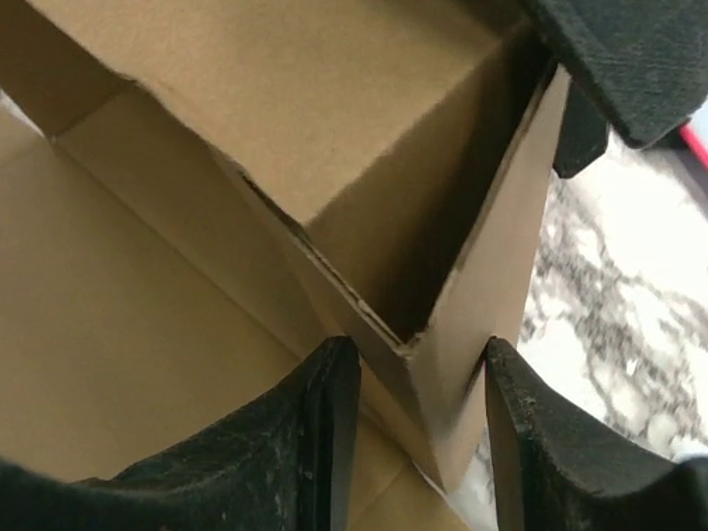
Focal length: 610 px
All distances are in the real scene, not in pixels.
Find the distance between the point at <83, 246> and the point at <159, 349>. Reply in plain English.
Close to 6.4 cm.
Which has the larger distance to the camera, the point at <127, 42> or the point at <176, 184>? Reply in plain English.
The point at <176, 184> is the more distant one.
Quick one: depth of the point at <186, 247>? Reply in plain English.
Depth: 29.6 cm.
